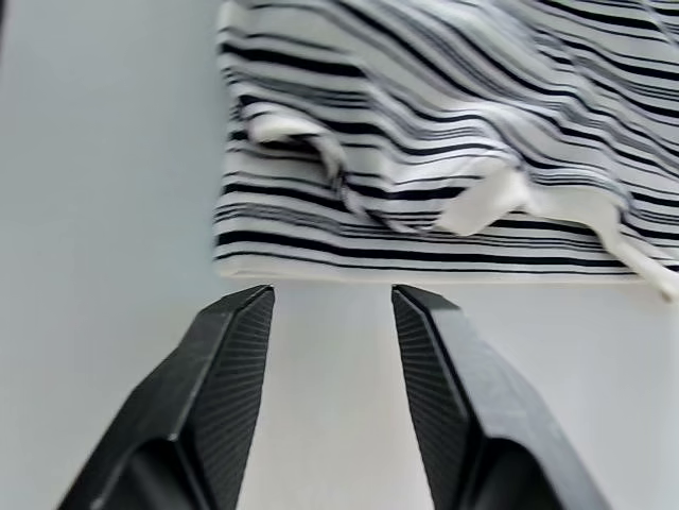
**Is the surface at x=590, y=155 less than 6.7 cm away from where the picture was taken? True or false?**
false

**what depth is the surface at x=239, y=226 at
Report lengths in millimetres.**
about 114 mm

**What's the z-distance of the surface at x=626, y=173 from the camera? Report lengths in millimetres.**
about 171 mm

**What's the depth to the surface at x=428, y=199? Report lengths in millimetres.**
about 126 mm

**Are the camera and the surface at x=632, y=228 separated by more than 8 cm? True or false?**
true

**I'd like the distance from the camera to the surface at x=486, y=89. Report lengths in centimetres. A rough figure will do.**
about 15 cm

